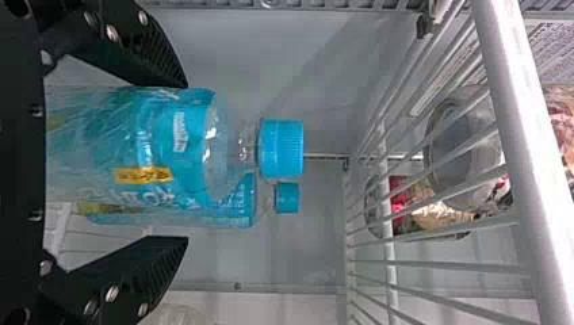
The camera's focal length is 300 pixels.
[request] What's the depth of the point at [320, 210] in this frame? No need to be exact.
[reply] ~441mm
[request] Check which of the point at [425, 226] and the point at [482, 104] is farther from the camera.
[reply] The point at [425, 226]
[request] How far off is the point at [359, 35] from whoever took this picture? No need to be exact.
[reply] ~197mm
[request] Give the depth of the point at [429, 312] relative to the camera. No need to be exact.
[reply] ~387mm
[request] Find the distance between the point at [26, 138] and the camera. No need to be exact.
[reply] ~75mm
[request] Find the depth of the point at [49, 291]. No need to be exact.
[reply] ~85mm
